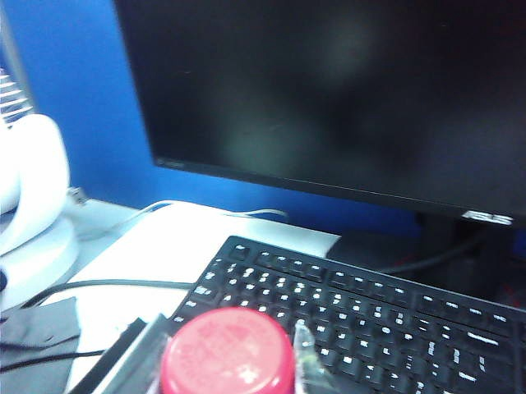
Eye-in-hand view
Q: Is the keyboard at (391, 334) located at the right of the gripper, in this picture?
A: Yes
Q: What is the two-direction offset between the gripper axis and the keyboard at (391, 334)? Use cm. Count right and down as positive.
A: [11.2, 18.8]
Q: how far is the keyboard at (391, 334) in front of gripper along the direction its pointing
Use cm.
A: 15.2
